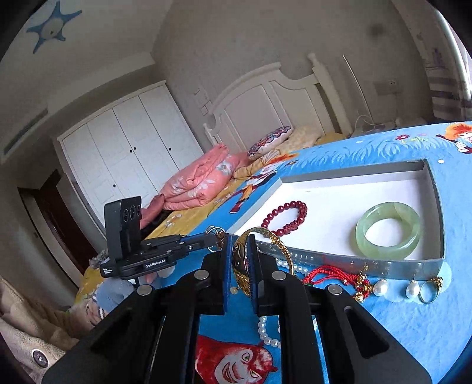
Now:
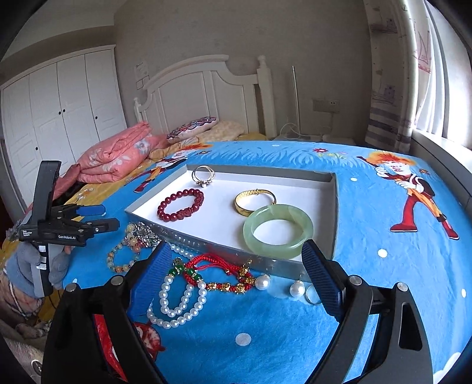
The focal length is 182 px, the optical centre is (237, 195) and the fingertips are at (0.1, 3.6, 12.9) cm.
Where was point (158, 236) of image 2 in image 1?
[269, 254]
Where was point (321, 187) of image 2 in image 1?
[415, 176]
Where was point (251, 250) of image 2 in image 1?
[365, 255]
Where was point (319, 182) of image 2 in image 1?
[412, 172]
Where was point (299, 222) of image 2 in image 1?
[406, 218]
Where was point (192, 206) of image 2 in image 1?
[298, 219]
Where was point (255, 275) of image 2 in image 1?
[372, 281]
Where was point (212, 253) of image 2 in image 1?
[328, 265]
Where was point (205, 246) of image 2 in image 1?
[319, 258]
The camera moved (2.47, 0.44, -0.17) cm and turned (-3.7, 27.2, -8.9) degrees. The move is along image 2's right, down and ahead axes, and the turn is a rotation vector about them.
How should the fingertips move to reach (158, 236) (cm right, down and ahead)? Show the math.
Match in image 1: (269, 254)
Lens distortion: too large to triangulate
Depth by eye ~ 22.6 cm
Right of the camera ~ -10.7 cm
Down from the camera ~ 5.5 cm
From the fingertips = (right, down, depth) - fingertips = (-10.7, 5.5, 22.6) - (0.1, 3.6, 12.9) = (-10.8, 1.9, 9.7) cm
Between the fingers? no
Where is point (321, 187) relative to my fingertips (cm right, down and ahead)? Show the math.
Match in image 1: (415, 176)
Lens distortion: too large to triangulate
Depth by eye ~ 26.3 cm
Right of the camera ~ 13.1 cm
Down from the camera ~ -1.3 cm
From the fingertips = (right, down, depth) - fingertips = (13.1, -1.3, 26.3) - (0.1, 3.6, 12.9) = (13.0, -4.9, 13.4) cm
Between the fingers? no
